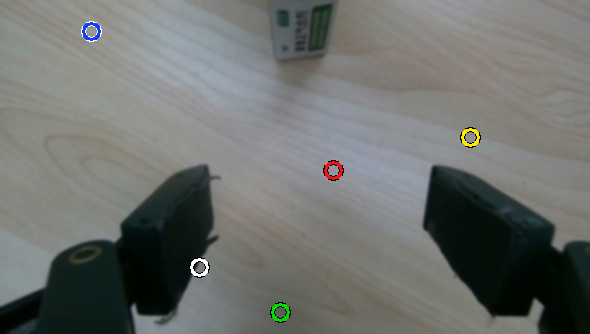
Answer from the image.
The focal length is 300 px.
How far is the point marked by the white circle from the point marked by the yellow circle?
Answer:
~158 millimeters.
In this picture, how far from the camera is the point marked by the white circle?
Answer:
~149 millimeters.
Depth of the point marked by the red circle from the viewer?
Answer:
~157 millimeters.
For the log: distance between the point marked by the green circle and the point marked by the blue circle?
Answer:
~176 millimeters.
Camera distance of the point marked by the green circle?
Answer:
~149 millimeters.
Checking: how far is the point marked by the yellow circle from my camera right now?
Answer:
~163 millimeters.
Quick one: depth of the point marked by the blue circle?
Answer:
~159 millimeters.
